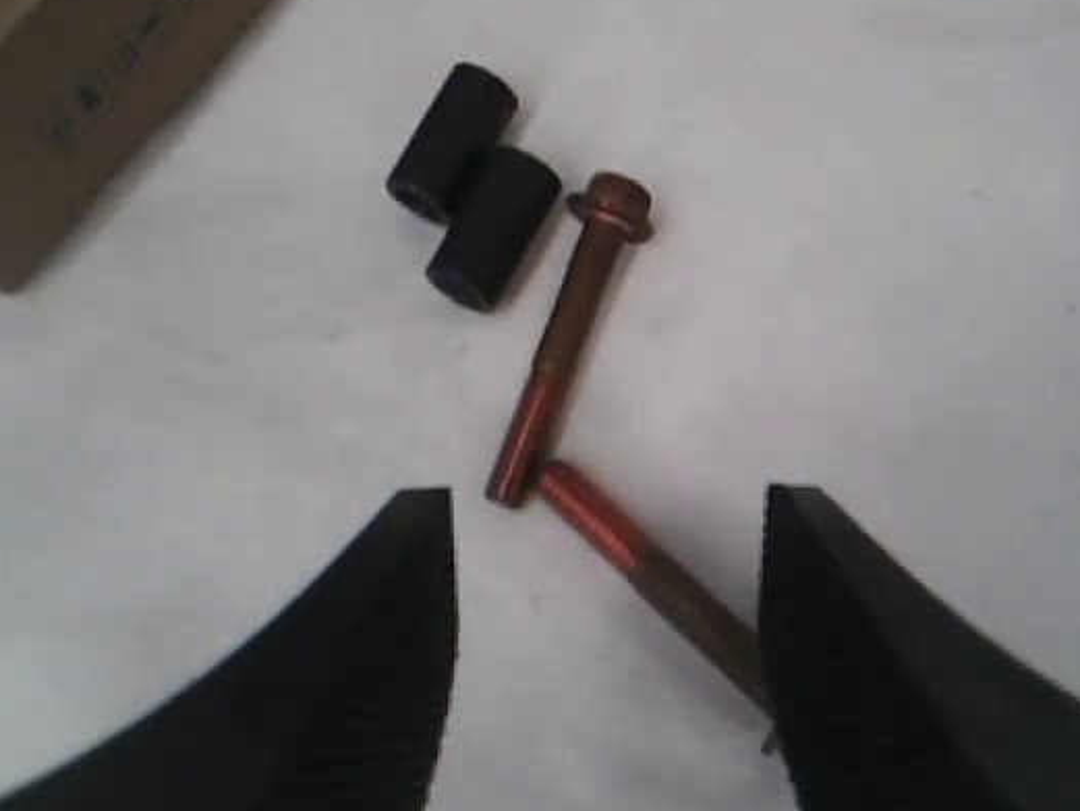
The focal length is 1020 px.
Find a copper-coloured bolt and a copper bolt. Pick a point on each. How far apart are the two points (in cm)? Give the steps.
Copper-coloured bolt: at (583, 505), depth ≈ 20.7 cm
Copper bolt: at (610, 208), depth ≈ 22.3 cm
Gap across the image ≈ 6.2 cm
Depth gap = 22.3 − 20.7 = 1.6 cm
Distance = √(gap across the image² + depth gap²) = √(6.2² + 1.6²) = 6.4 cm
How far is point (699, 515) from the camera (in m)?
0.217
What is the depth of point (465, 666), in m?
0.209
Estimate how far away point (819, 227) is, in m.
0.238
